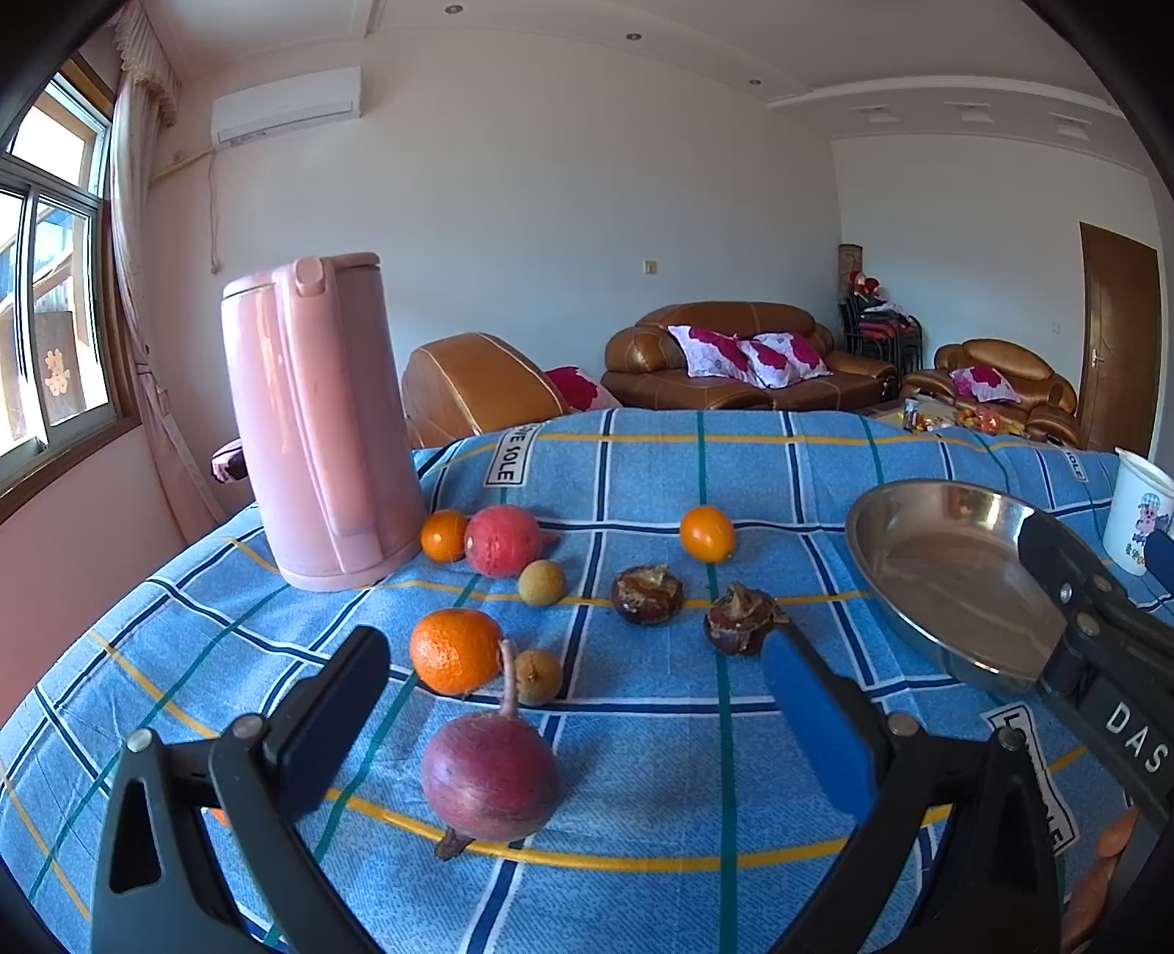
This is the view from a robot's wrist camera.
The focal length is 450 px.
> To grasp the red fruit seen at 503,538, what opening width is needed, in cm? Answer in JSON.
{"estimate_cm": 4.9}
> the depth at the stem seen at 507,710, in cm? Answer in JSON.
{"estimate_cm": 14.1}
> What distance separates the tall pink kettle seen at 307,343 from the camera, in cm? Answer in JSON.
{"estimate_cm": 17.9}
